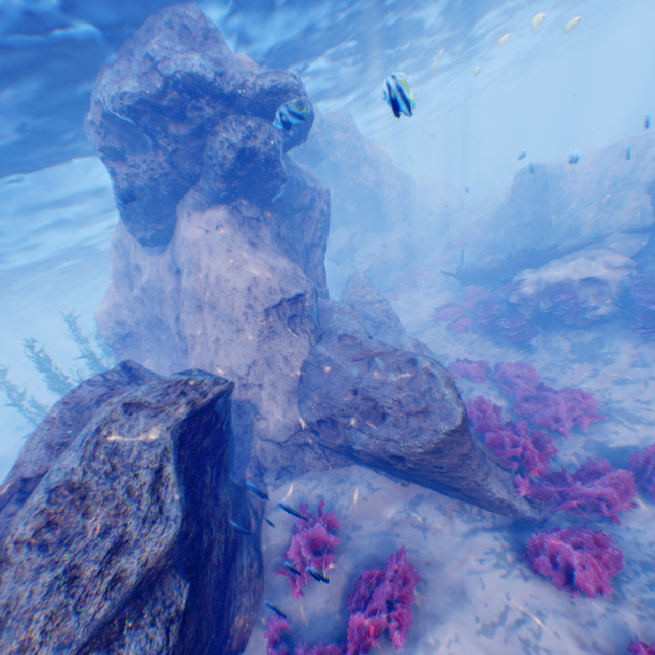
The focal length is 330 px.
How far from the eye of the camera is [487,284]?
18406 millimetres

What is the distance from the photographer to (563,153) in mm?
49156

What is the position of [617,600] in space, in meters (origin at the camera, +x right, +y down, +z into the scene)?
(4.04, 3.79, 4.55)

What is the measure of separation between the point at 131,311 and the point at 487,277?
56.8ft

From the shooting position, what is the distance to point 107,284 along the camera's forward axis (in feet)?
153

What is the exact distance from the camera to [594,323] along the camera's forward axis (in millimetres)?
12023

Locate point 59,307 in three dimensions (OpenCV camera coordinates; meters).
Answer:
(-37.41, -2.79, 45.78)

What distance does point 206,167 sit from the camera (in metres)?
9.23

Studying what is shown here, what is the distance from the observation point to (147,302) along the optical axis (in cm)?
1270

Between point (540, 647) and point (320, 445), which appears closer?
point (540, 647)

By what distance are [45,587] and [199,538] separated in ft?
5.14

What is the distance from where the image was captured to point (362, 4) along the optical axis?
12.4 meters

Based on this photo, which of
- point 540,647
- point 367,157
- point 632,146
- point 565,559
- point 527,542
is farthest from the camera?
point 367,157

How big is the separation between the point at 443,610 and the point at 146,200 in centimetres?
1205

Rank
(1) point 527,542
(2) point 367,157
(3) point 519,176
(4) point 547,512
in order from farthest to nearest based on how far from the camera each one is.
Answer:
(2) point 367,157 > (3) point 519,176 > (4) point 547,512 > (1) point 527,542

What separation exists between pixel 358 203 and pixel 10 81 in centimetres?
2014

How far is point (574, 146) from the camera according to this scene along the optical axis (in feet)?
163

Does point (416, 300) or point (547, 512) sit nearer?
point (547, 512)

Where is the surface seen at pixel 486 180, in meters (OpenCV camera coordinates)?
(25.12, -23.18, 51.69)

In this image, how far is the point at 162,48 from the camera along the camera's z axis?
792cm

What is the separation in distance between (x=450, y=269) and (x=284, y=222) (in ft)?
52.4

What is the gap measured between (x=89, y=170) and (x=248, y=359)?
41.1 feet

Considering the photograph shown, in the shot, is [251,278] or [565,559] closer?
[565,559]
